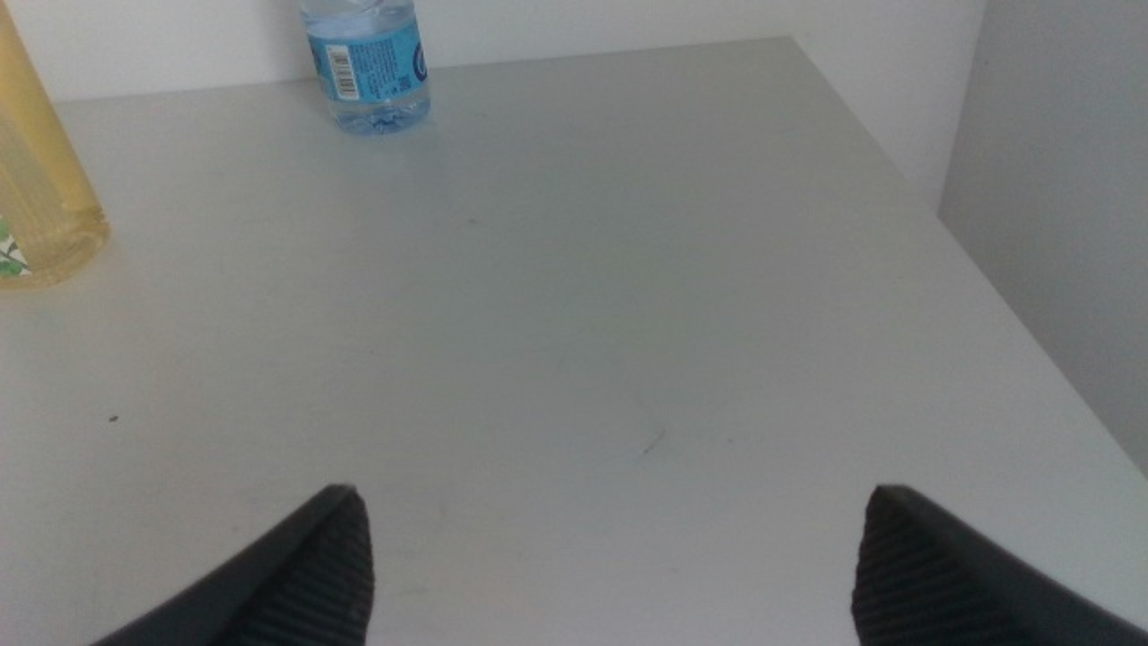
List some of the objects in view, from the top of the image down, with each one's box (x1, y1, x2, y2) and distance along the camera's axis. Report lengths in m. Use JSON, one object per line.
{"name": "clear plastic water bottle", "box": [300, 0, 430, 135], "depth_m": 0.491}
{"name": "yellow liquid bottle", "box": [0, 0, 109, 289], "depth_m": 0.410}

